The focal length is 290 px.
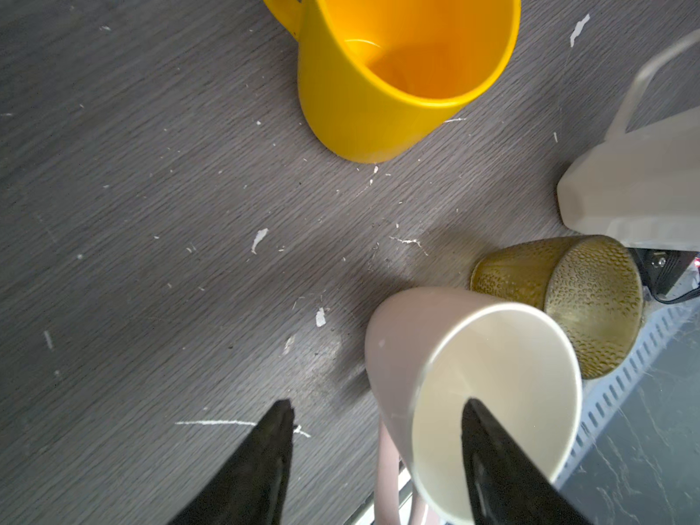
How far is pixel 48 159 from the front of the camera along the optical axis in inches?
6.31

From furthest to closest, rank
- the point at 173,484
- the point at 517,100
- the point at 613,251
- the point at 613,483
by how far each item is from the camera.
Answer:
the point at 613,483 > the point at 517,100 > the point at 173,484 > the point at 613,251

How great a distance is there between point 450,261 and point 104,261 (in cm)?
21.1

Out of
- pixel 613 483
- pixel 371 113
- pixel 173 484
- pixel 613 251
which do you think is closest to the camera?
pixel 371 113

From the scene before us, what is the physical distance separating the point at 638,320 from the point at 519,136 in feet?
0.473

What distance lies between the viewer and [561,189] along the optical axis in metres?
0.222

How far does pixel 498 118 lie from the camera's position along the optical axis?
0.214m

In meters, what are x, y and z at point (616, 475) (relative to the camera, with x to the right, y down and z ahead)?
(0.250, 0.187, 0.260)

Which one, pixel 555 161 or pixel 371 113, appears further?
pixel 555 161

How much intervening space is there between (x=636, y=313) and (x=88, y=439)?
311 millimetres

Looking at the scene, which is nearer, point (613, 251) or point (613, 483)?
point (613, 251)

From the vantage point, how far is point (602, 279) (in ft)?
0.564

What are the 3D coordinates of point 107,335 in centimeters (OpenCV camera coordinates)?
(-12.9, 3.6, 17.2)

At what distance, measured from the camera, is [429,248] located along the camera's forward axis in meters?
0.209

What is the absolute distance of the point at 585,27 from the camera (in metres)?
0.227

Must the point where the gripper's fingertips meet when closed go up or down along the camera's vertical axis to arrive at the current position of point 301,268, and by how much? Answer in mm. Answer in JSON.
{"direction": "up", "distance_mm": 44}

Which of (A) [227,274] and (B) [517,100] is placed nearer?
(A) [227,274]

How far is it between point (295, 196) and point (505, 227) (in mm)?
162

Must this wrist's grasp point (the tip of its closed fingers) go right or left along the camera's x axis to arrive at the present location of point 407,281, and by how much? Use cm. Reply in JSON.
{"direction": "right", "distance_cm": 3.4}

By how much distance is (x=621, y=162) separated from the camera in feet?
0.572

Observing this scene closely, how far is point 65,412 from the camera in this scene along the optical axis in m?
0.171

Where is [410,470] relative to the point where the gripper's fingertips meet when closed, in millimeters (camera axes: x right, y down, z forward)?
(14, 22, 9)

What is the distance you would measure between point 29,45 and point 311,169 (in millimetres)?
144

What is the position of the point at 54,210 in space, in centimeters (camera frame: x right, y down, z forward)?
(-14.9, -2.5, 16.2)

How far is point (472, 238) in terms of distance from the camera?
217 millimetres

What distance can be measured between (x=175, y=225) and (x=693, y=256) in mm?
431

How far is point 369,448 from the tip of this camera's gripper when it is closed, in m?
0.137
